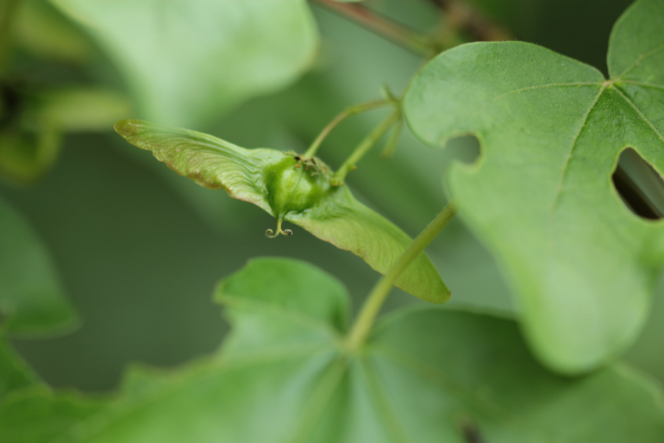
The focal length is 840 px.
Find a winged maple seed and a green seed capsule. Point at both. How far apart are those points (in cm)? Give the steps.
Winged maple seed: at (288, 198), depth ≈ 11.1 cm
Green seed capsule: at (295, 185), depth ≈ 11.1 cm
Gap across the image ≈ 0.2 cm
Depth gap = 11.1 - 11.1 = 0.0 cm
Straight-line distance = √(gap across the image² + depth gap²) = √(0.2² + 0.0²) = 0.2 cm
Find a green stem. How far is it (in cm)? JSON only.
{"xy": [393, 276], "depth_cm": 11.3}
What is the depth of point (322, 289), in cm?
13.6
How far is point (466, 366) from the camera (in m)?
0.131
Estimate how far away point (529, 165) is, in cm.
10.3
